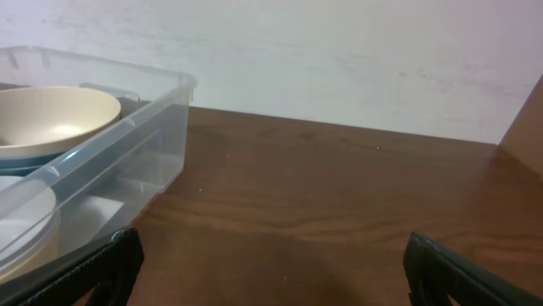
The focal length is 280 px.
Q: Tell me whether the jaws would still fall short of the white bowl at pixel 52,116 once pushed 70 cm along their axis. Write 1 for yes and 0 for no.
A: 0
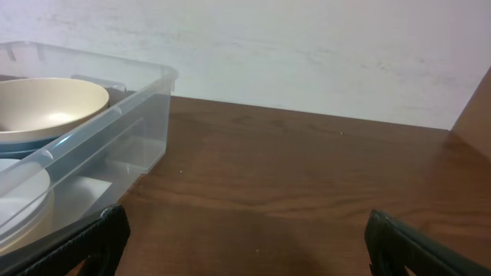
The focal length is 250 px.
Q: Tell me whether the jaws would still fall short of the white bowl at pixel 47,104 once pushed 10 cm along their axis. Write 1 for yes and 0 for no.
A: 1
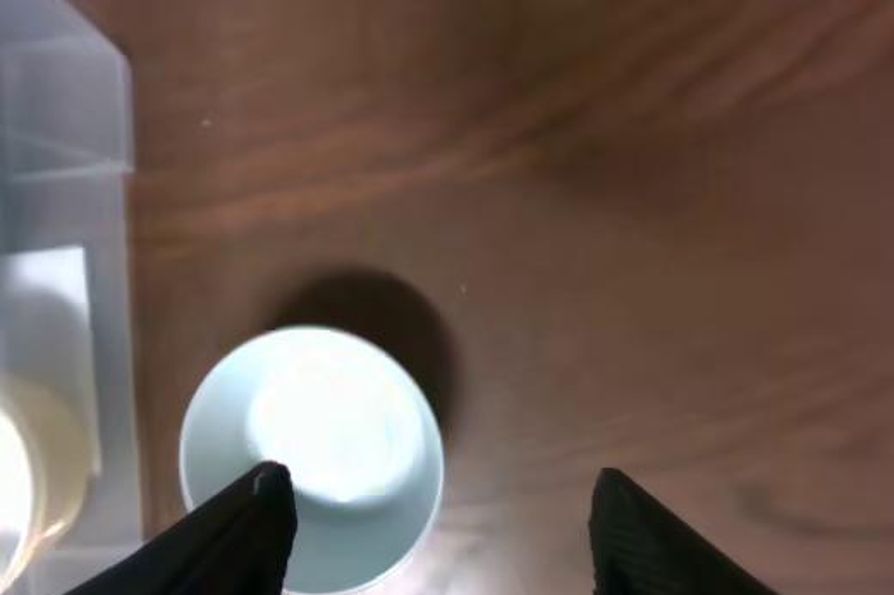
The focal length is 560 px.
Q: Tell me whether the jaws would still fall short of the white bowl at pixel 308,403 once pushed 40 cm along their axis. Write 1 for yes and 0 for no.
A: 0
